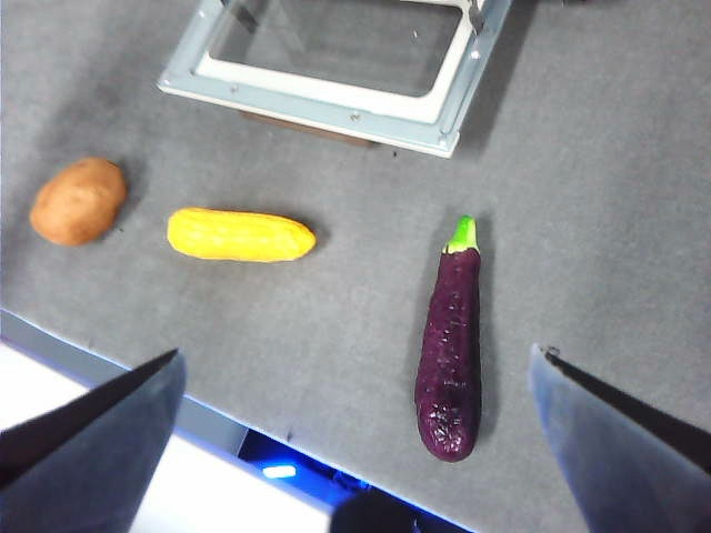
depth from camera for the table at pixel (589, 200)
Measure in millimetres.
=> I'd estimate 374 mm.
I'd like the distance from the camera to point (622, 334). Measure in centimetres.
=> I'd say 34.6 cm.
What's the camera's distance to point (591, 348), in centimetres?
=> Maybe 35.0 cm.
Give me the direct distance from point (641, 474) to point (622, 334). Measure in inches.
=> Roughly 11.2 in in a straight line.
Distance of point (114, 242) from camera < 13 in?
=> nope
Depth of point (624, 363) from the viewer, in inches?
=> Maybe 13.5 in.
